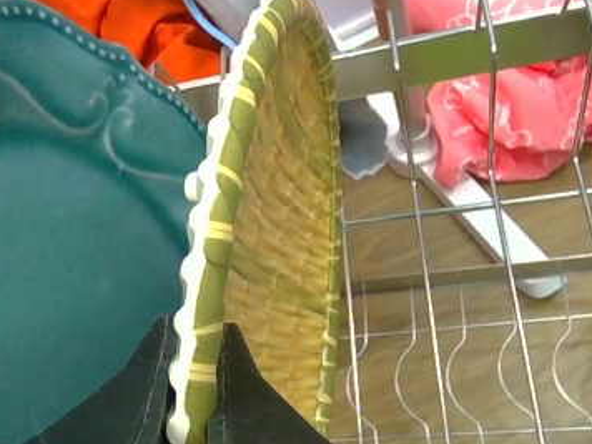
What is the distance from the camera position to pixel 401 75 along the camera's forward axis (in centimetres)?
26.2

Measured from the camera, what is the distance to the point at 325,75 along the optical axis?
203 mm

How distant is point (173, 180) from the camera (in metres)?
0.23

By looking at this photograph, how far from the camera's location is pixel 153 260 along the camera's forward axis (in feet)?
0.71

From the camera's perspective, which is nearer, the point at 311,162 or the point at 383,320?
the point at 311,162

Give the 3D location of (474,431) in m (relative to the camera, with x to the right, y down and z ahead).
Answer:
(0.142, 0.168, 0.529)

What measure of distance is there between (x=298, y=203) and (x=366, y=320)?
388 mm

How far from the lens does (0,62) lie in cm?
17.3

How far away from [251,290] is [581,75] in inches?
20.78

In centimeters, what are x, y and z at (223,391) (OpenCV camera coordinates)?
(-1.1, 2.6, 9.8)

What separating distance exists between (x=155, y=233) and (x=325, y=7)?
0.56m

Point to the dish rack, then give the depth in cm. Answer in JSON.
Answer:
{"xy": [539, 29], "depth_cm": 24.7}

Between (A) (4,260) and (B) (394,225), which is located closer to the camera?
(A) (4,260)

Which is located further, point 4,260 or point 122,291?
point 122,291

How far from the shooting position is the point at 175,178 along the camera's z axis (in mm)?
234

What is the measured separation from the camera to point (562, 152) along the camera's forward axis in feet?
1.93

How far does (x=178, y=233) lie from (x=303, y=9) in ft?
0.33

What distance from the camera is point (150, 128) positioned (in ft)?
0.73
